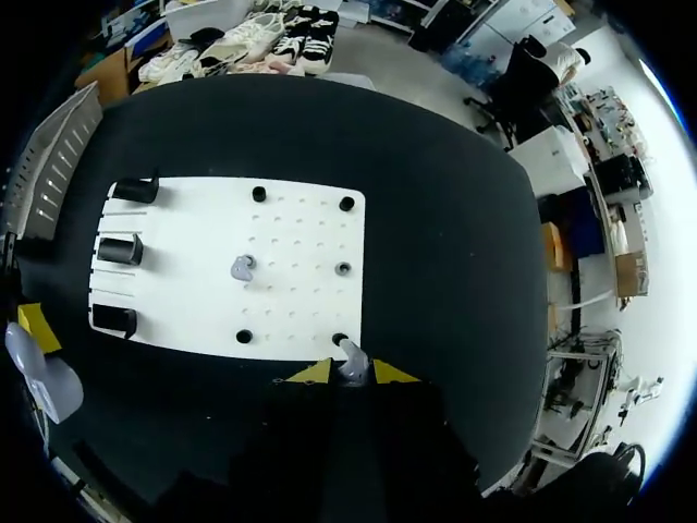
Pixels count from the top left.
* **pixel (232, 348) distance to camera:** 17 centimeters
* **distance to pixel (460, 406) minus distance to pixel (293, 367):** 5 centimeters
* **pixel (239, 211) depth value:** 18 centimeters
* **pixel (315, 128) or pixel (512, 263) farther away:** pixel (512, 263)
